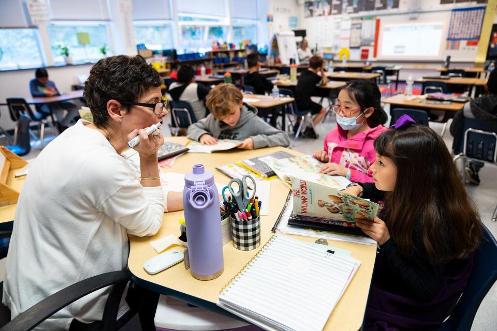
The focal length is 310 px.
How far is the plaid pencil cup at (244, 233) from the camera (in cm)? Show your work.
Edge pixels: (245, 220), (245, 251)
Real size parallel to the image plane: about 10.2 cm
Size in the image = 251 - 220 = 31 px
Depth = focal length * real size / size in the image = 310 * 10.2 / 31 = 102.0 cm
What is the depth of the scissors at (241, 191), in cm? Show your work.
Edge pixels: (224, 200), (254, 178)
Real size parallel to the image plane: about 12.0 cm
Size in the image = sqrt((254 - 224)^2 + (200 - 178)^2) = 37 px
Depth = focal length * real size / size in the image = 310 * 12.0 / 37 = 100.5 cm
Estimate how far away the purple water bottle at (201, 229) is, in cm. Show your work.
Edge pixels: (198, 164), (206, 280)
Real size parallel to the image plane: about 32.0 cm
Size in the image = sqrt((206 - 198)^2 + (280 - 164)^2) = 116 px
Depth = focal length * real size / size in the image = 310 * 32.0 / 116 = 85.5 cm
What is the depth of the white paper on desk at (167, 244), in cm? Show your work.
Edge pixels: (149, 242), (185, 243)
Real size parallel to the image plane: about 13.1 cm
Size in the image = sqrt((185 - 149)^2 + (243 - 242)^2) = 36 px
Depth = focal length * real size / size in the image = 310 * 13.1 / 36 = 112.8 cm
